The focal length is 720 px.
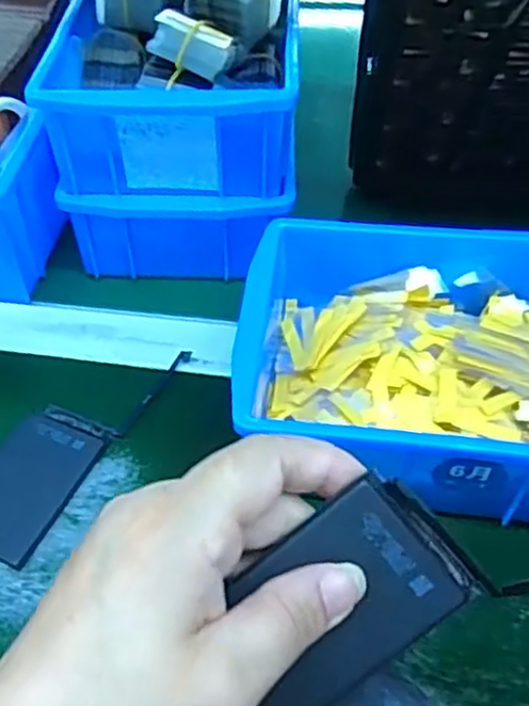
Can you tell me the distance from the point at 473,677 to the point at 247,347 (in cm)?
16.4

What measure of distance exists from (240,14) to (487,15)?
0.137 m

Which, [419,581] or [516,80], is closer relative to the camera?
[419,581]

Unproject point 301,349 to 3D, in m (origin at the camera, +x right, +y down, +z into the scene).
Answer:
(0.018, -0.001, 0.367)

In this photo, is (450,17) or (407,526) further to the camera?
(450,17)

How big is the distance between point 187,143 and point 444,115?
0.141 meters

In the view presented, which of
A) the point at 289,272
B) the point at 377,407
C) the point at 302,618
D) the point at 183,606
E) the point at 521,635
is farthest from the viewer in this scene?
the point at 289,272

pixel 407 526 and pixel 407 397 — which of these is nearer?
pixel 407 526

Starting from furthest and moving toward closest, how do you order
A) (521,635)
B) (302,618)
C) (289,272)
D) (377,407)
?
(289,272), (377,407), (521,635), (302,618)

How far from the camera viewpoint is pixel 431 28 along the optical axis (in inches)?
13.06

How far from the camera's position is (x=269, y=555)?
0.204 meters

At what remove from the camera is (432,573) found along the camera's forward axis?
0.677 feet

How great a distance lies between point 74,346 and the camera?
40.1 centimetres

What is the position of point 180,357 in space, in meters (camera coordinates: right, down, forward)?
(-0.046, 0.003, 0.394)

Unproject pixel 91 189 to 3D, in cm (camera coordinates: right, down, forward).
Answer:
(-9.5, -8.9, 39.5)

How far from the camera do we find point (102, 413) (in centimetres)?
36.8

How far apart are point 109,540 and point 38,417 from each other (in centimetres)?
20.6

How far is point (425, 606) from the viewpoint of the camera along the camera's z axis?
0.207 m

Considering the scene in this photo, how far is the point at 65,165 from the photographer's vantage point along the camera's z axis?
38.6 centimetres

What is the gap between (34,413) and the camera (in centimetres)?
36.6

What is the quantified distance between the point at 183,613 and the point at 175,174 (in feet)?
0.896

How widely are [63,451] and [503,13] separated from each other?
0.274 m

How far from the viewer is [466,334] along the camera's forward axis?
0.367m
